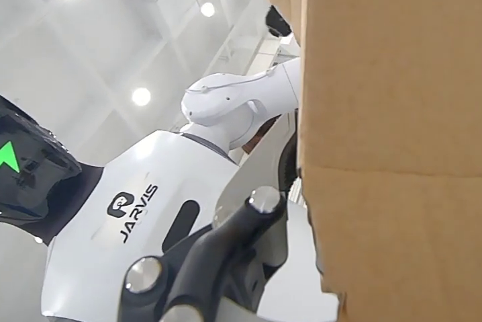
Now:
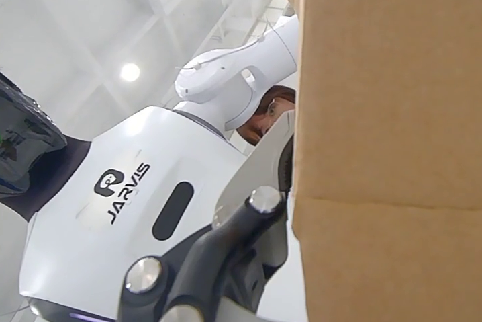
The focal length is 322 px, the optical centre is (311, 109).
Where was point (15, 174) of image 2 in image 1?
[34, 201]
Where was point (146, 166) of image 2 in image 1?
[154, 187]
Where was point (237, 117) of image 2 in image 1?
[241, 137]
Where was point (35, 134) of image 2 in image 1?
[52, 162]
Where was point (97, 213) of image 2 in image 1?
[110, 233]
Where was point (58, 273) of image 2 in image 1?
[76, 292]
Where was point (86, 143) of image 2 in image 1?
[99, 169]
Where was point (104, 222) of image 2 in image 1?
[117, 241]
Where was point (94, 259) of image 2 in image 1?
[109, 276]
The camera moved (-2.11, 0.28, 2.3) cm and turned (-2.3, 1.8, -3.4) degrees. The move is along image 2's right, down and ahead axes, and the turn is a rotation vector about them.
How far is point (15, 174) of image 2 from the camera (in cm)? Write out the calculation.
Same point in image 1: (34, 201)
Lens distortion: too large to triangulate
Estimated depth ≈ 41.5 cm
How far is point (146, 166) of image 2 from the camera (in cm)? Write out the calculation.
Same point in image 1: (154, 187)
Lens distortion: small
Without the rotation = (154, 187) rotated by (2.3, -1.8, 3.4) degrees = (139, 165)
Disparity in x = 139 - 146 = -7 px, too small to triangulate
Estimated depth ≈ 37.4 cm
